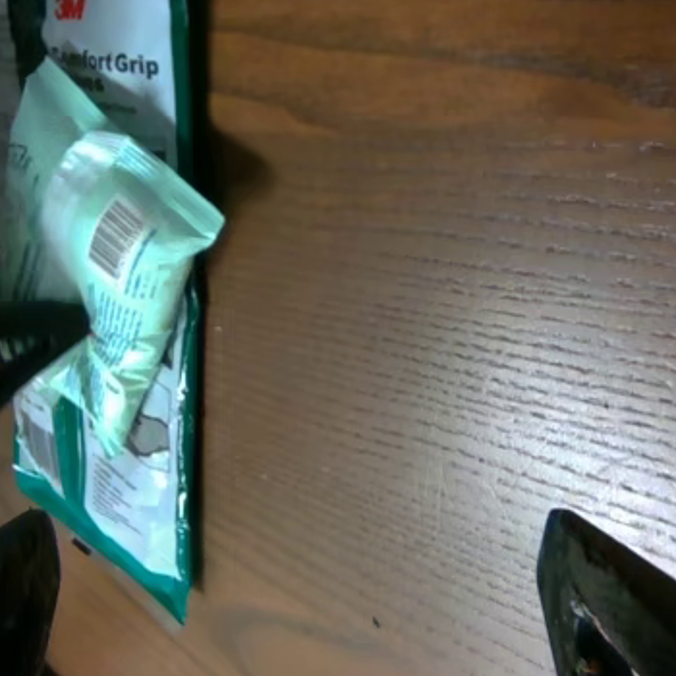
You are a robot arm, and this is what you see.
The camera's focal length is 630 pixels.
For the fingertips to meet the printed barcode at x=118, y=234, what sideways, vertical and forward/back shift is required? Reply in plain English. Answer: 54 mm to the left, 19 mm up and 118 mm forward, gripper frame.
